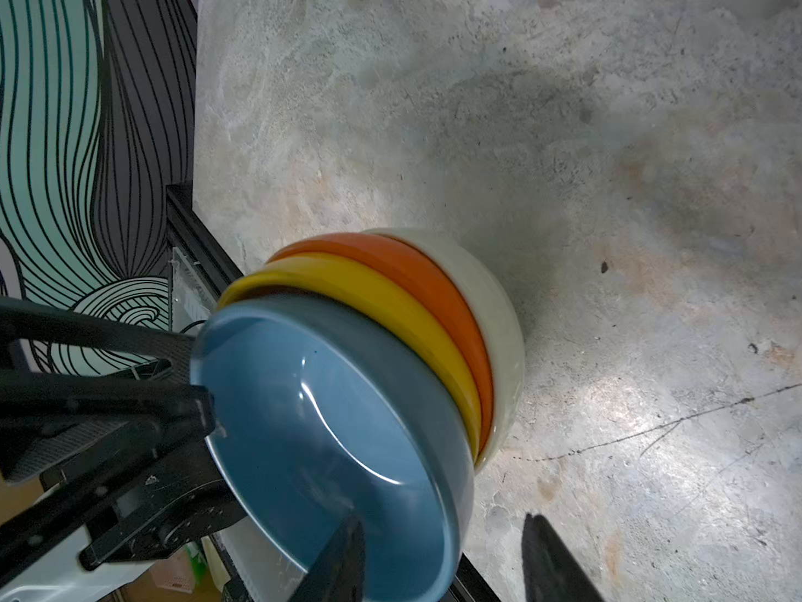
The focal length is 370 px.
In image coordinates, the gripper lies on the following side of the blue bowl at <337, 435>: right.
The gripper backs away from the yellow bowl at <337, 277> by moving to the right.
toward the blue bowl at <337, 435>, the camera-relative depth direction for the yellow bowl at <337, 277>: farther
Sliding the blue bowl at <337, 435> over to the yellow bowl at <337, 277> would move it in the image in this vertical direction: up.
